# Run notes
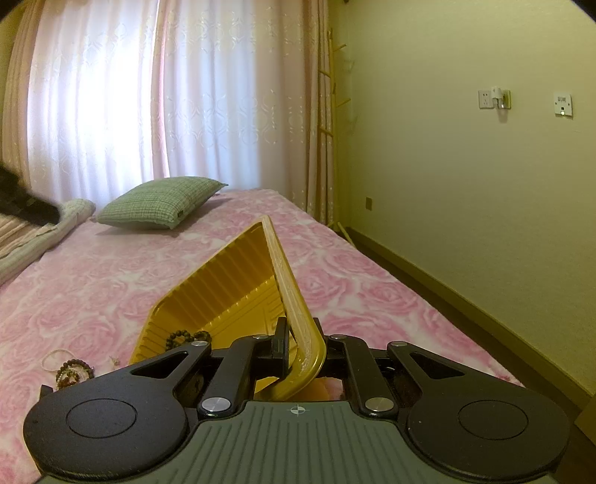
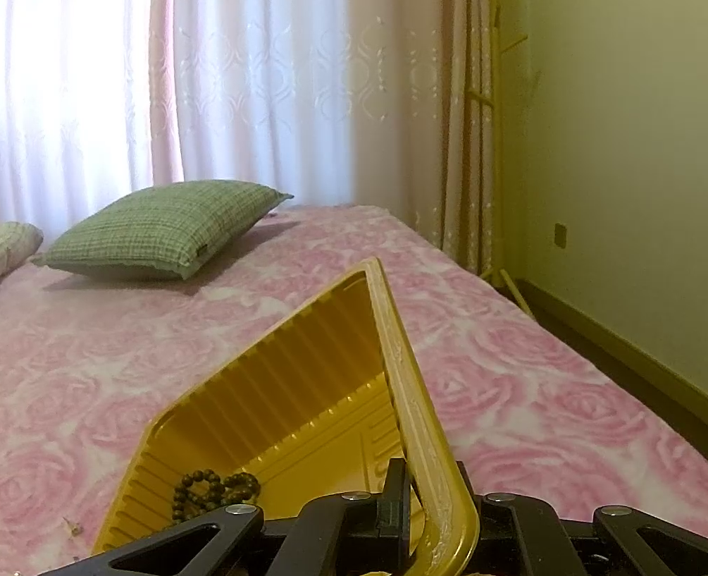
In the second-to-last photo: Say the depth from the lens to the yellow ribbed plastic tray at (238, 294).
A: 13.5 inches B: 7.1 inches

A: 13.5 inches

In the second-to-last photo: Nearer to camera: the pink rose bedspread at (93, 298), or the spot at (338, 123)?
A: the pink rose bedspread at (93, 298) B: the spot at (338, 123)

A: the pink rose bedspread at (93, 298)

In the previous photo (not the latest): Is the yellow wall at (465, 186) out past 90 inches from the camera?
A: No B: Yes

A: No

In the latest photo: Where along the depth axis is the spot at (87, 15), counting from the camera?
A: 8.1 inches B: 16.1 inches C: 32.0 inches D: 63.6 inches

D: 63.6 inches

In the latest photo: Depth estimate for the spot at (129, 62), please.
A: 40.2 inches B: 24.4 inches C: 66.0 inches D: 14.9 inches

C: 66.0 inches

